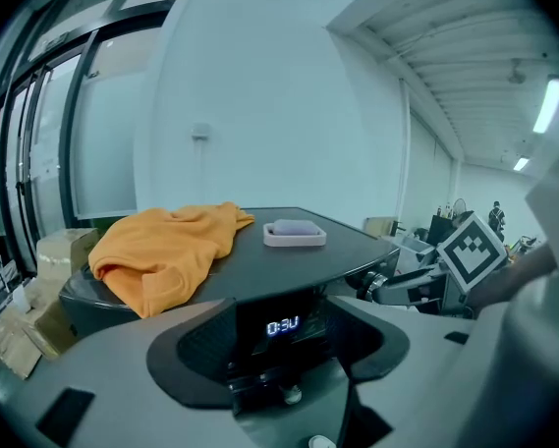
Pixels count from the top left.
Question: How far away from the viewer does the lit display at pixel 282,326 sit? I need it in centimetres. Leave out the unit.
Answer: 16

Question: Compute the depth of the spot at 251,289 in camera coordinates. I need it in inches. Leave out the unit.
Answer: 6

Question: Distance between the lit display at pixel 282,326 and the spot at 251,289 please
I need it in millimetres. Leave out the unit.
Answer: 64

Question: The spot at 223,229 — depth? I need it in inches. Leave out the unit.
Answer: 10

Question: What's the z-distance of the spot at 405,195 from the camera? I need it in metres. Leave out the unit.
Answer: 1.54

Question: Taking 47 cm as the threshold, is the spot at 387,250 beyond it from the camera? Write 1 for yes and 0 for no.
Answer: 0

